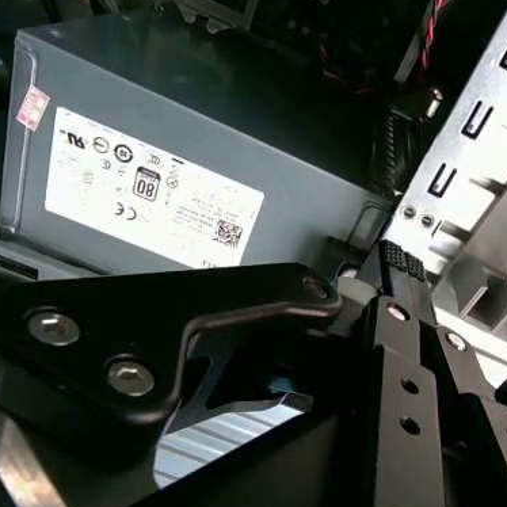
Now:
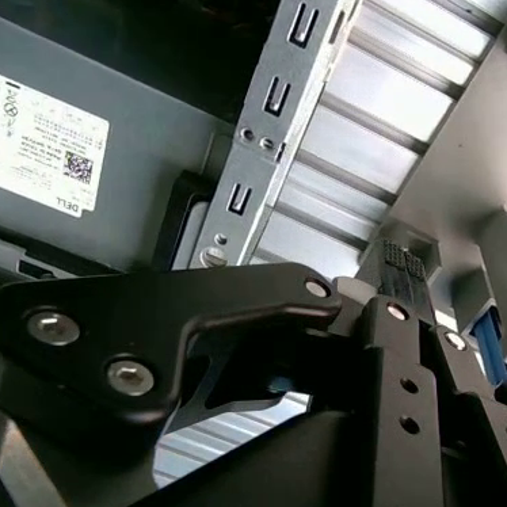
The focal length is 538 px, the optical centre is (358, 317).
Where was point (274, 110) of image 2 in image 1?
[437, 192]
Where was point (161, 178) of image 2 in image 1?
[307, 243]
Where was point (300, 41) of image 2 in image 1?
[470, 132]
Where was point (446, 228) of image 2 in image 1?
out of view
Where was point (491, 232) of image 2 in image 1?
out of view
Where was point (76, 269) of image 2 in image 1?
hidden
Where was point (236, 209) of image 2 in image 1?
hidden
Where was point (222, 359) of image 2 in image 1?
on the gripper
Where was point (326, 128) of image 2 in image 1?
hidden
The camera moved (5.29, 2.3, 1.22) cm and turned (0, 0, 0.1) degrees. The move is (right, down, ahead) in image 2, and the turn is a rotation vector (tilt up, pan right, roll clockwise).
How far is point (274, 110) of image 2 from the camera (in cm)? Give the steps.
Match in image 1: (437, 192)
Lens distortion: small
Without the rotation = (437, 192) rotated by (0, 0, -0.1) degrees = (437, 192)
Shift in x = 437 - 274 = 163 px
Pixels from centre = 437 - 358 = 79 px
Depth = (focal length × move right - pixels from centre × move ahead) / shift = (538 × 5.29 - 79 × 1.22) / 163 = (2846.02 - 96.38) / 163 = 2749.64 / 163 = 16.9 cm
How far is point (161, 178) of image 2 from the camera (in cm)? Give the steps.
Match in image 1: (307, 243)
Lens distortion: small
Without the rotation = (307, 243) rotated by (0, 0, -0.1) degrees = (307, 243)
Shift in x = 307 - 161 = 146 px
Pixels from centre = 307 - 358 = -51 px
Depth = (focal length × move right - pixels from centre × move ahead) / shift = (538 × 5.29 - (-51) × 1.22) / 146 = (2846.02 - (-62.22)) / 146 = 2908.24 / 146 = 19.9 cm
